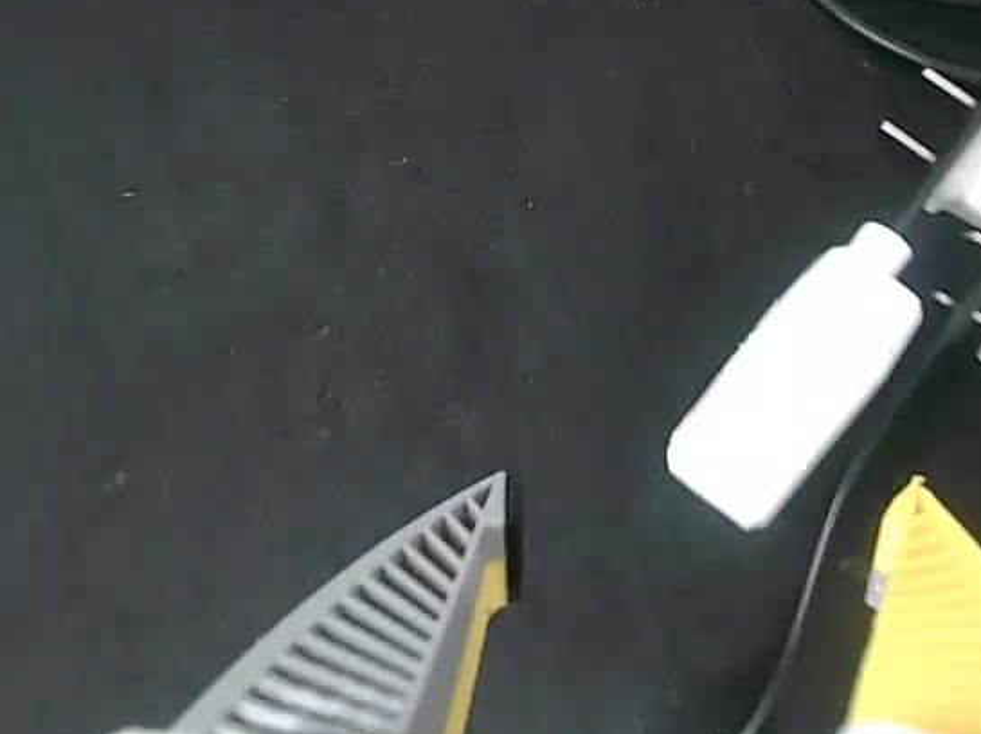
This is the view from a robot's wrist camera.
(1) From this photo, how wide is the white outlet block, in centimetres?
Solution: 2 centimetres
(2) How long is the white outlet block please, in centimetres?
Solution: 5 centimetres
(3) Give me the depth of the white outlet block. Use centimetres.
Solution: 13 centimetres
